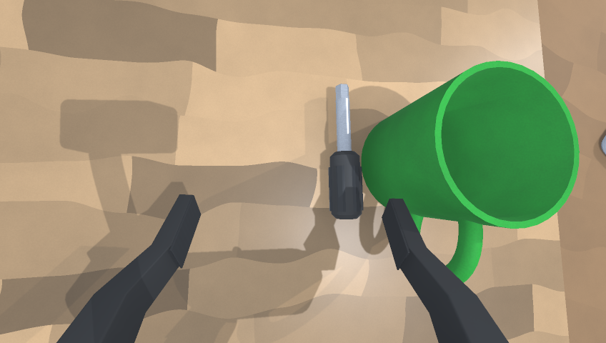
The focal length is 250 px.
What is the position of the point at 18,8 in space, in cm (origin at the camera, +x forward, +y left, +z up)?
(15.5, 17.3, 9.9)

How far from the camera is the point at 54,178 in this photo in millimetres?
150

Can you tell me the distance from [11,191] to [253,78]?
0.15 m

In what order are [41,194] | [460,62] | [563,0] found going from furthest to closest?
1. [563,0]
2. [460,62]
3. [41,194]

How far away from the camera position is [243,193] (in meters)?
0.17

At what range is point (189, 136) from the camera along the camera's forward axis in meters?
0.17

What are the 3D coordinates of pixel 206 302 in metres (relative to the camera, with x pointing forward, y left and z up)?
(0.158, 0.060, -0.081)

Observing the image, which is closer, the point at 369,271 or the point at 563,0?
the point at 369,271

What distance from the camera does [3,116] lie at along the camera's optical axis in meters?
0.15

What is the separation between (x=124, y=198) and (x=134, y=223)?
16 millimetres

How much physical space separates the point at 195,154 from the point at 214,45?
2.99 inches

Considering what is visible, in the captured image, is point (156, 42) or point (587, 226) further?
point (587, 226)

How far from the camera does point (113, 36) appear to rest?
0.533 ft

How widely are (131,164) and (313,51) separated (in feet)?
0.47

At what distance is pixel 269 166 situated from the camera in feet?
0.56

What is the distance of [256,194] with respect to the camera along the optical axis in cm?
16.9

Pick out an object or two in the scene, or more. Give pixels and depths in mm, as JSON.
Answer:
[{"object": "screwdriver", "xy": [344, 165], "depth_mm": 160}, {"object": "mug", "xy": [484, 152], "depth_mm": 166}]

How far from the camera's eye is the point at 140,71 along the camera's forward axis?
16.3 centimetres
